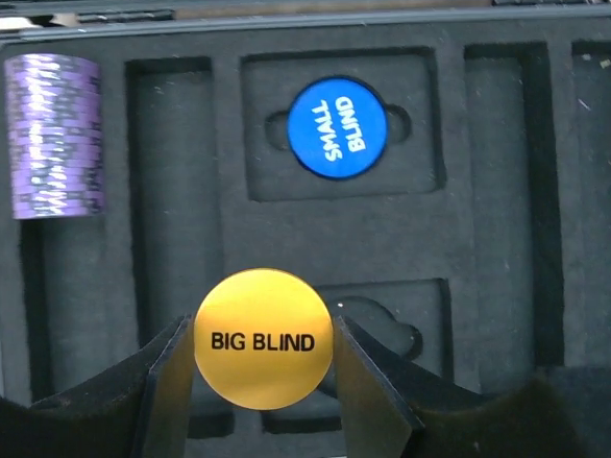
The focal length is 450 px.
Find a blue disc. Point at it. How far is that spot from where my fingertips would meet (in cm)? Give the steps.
Where the fingertips would meet: pixel (265, 324), depth: about 14.6 cm
Blue disc: pixel (337, 126), depth: about 22.4 cm
Ahead = object depth - fingertip depth = 22.4 - 14.6 = 7.8 cm
Right of the fingertips: about 3.4 cm
Down from the fingertips: about -7.8 cm
Distance = sqrt(ahead^2 + right^2 + down^2) = sqrt(7.8^2 + 3.4^2 + (-7.8)^2) = 11.5 cm
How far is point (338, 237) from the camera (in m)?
0.21
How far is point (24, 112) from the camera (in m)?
0.19
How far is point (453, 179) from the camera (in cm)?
20.9
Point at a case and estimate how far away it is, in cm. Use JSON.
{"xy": [499, 249], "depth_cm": 23.2}
